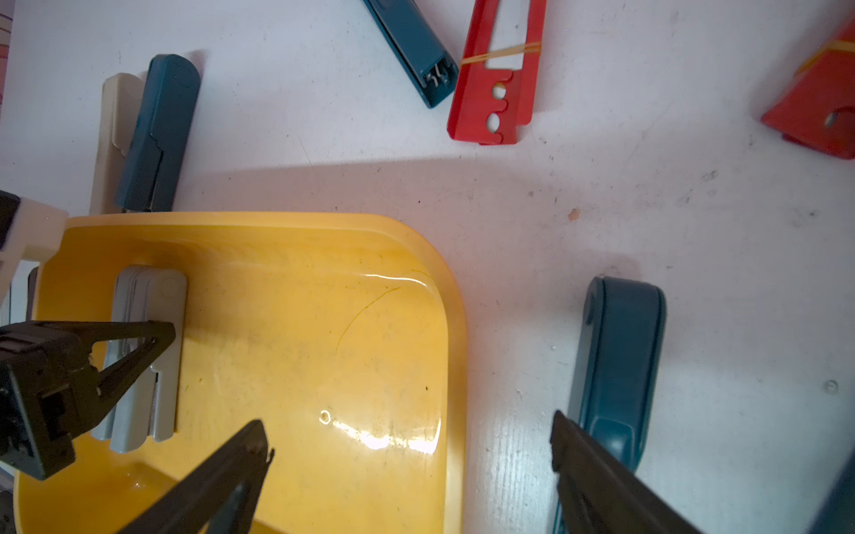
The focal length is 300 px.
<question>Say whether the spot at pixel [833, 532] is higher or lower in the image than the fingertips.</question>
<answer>lower</answer>
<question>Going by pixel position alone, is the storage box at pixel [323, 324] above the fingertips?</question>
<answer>yes</answer>
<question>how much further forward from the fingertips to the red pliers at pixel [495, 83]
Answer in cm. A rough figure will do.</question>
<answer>16 centimetres</answer>
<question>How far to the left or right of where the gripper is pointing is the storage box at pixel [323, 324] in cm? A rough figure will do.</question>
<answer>7 centimetres left</answer>
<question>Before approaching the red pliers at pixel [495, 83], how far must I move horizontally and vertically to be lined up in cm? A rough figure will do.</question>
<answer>5 centimetres right, 10 centimetres up</answer>
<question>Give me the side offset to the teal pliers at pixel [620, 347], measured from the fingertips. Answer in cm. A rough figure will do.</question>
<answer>9 centimetres right</answer>
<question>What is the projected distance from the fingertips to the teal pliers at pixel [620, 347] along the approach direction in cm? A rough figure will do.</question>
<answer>4 centimetres</answer>
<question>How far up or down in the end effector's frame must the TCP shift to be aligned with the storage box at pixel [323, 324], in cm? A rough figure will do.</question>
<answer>5 centimetres down</answer>
